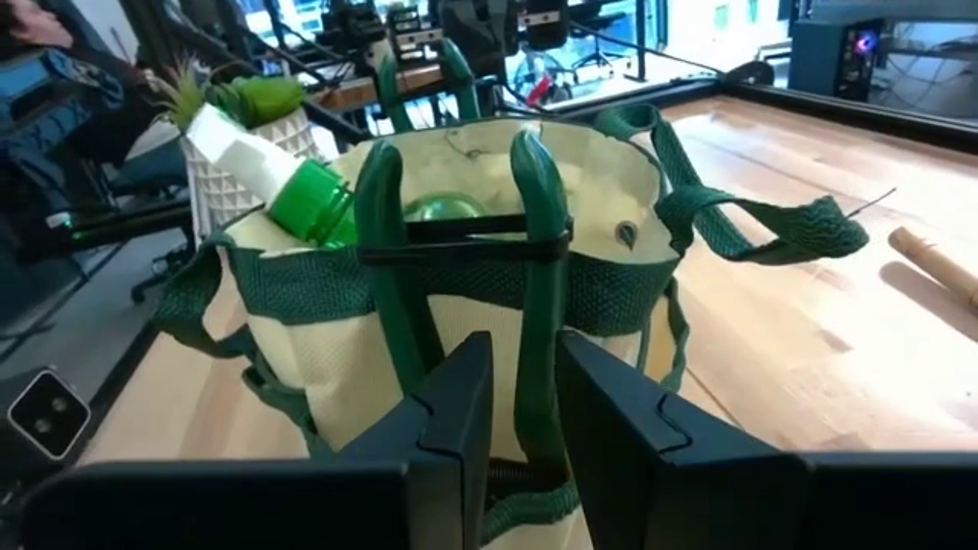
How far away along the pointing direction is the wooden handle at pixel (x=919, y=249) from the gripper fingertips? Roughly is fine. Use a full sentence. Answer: Moving straight along its axis, the tool tip reaches the level of the wooden handle at pixel (x=919, y=249) after 20 cm.
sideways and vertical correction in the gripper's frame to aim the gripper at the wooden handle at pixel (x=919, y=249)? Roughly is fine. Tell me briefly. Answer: The gripper should go 26 cm right and 4 cm down.
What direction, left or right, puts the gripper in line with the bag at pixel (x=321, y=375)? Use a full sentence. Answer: From the hand's current position, the bag at pixel (x=321, y=375) is to the left.
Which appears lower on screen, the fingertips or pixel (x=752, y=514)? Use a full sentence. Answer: In the image, pixel (x=752, y=514) appears lower than the fingertips.
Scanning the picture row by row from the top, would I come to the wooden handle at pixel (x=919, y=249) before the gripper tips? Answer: Yes.
